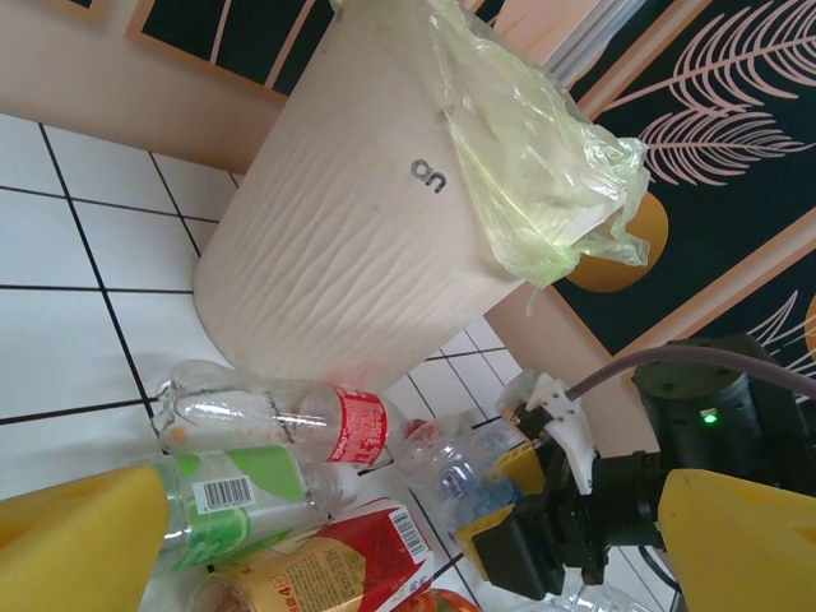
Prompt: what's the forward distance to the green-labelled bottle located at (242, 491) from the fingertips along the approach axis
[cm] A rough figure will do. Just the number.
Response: 14

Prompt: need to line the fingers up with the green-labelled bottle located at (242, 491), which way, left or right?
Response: left

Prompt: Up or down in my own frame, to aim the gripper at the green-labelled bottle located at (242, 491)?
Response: down

